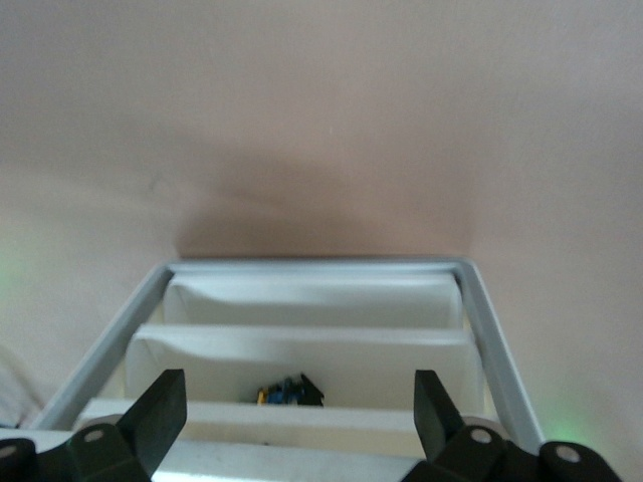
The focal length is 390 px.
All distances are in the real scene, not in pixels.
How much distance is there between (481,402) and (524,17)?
0.239 m

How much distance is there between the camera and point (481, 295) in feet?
0.950

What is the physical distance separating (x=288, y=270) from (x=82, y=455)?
0.826 feet

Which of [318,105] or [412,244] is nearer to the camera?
[318,105]

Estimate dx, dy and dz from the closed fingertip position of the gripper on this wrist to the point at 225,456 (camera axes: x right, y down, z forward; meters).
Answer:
(-0.037, 0.040, 0.022)

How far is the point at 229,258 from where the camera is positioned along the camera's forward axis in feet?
1.195

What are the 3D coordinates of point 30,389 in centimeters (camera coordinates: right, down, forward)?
(-41.0, 20.1, 53.9)

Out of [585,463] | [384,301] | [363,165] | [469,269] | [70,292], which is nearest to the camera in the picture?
[585,463]

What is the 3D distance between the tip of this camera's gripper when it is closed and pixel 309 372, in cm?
14.5

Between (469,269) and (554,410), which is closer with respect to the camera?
(469,269)

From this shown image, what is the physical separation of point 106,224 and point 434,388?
33.5 cm

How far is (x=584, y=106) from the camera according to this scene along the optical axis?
0.834 ft

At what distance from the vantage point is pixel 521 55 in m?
0.242

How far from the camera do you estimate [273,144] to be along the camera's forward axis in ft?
0.969

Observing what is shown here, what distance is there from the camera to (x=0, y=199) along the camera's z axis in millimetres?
357

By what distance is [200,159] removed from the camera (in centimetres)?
31.0

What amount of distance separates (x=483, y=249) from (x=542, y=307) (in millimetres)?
87

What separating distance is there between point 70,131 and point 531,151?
13.92 inches

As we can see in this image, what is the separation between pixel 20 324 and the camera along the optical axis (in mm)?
460

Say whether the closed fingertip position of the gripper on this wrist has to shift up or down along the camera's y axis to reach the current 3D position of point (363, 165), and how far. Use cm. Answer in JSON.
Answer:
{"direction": "up", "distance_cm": 12.3}

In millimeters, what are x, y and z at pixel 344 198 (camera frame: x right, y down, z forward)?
(16, -38, 314)

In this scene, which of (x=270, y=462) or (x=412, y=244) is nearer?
(x=270, y=462)

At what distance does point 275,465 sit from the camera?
0.587ft

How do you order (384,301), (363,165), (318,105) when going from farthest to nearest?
(384,301), (363,165), (318,105)

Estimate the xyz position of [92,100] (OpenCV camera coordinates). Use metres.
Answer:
(-0.176, -0.110, 0.293)

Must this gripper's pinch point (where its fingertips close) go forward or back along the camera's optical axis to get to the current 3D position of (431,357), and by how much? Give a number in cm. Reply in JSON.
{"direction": "forward", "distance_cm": 10.9}

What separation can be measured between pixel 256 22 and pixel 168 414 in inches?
9.21
